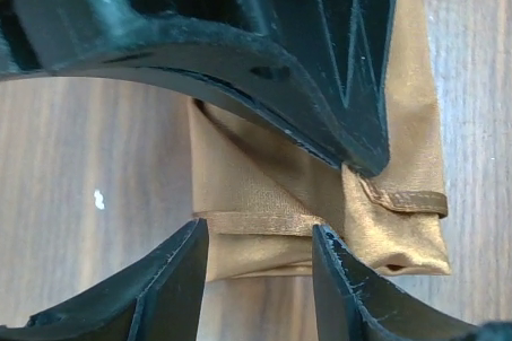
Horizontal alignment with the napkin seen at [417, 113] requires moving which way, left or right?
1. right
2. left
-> 1.
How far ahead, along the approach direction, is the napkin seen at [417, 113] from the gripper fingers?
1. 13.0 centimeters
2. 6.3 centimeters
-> 2.
